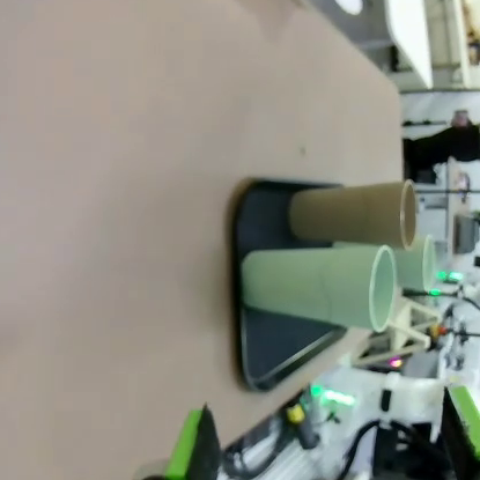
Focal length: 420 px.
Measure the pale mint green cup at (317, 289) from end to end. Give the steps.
Physical size ≈ 17.1 cm
Edges: (242, 289), (396, 289)
Size in pixels = 396 - 242 = 154 px
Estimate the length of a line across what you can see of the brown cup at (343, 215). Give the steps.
Physical size ≈ 16.7 cm
Edges: (289, 215), (415, 215)
Size in pixels = 415 - 289 = 126 px
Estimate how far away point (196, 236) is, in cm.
40.8
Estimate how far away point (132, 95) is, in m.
0.324
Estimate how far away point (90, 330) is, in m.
0.301
